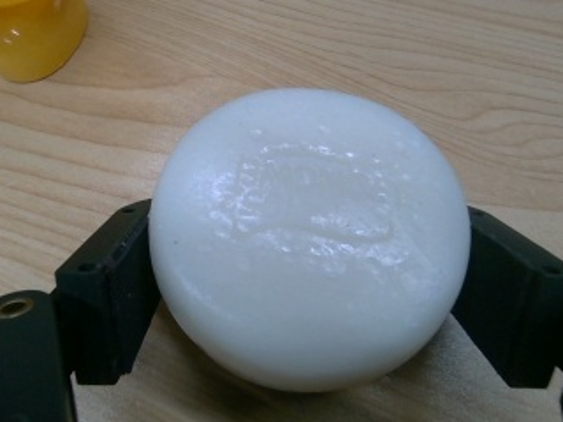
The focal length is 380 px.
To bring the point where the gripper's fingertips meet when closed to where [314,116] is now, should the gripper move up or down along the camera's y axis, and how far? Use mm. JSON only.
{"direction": "up", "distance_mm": 26}

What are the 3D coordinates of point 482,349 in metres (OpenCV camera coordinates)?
(0.046, 0.032, 0.089)

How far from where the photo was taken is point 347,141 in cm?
7.8

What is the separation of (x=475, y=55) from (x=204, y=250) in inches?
5.23

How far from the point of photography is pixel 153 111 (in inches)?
5.05

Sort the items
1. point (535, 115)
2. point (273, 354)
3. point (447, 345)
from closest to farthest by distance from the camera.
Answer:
1. point (273, 354)
2. point (447, 345)
3. point (535, 115)

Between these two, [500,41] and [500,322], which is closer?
[500,322]

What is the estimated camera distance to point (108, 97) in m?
0.130

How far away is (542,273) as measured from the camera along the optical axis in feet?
0.219

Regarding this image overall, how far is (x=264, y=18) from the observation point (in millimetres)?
151

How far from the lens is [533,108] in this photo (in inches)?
5.32

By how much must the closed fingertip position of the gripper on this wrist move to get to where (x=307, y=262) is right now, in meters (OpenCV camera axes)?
(0.001, 0.003, -0.045)

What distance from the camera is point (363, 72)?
5.50 inches

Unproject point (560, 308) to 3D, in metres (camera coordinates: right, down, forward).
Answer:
(0.048, 0.017, 0.068)

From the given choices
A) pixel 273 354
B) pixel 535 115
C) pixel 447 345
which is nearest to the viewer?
pixel 273 354

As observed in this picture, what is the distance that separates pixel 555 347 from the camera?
70 millimetres

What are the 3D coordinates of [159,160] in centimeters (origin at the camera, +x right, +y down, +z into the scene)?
(-3.9, -1.6, 11.9)

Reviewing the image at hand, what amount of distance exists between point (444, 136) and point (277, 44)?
6.9cm

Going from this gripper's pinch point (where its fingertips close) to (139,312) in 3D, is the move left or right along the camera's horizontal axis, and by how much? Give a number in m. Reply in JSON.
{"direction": "left", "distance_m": 0.033}

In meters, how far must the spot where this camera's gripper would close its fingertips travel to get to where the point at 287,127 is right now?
0.041

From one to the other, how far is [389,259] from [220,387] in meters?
0.053

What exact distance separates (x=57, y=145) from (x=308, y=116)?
0.288 ft

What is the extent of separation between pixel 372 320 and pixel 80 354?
0.169 ft

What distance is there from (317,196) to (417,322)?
0.028m

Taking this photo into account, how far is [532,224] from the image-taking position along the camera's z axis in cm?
11.5

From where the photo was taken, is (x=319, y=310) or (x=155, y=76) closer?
(x=319, y=310)

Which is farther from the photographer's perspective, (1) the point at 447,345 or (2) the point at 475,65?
(2) the point at 475,65
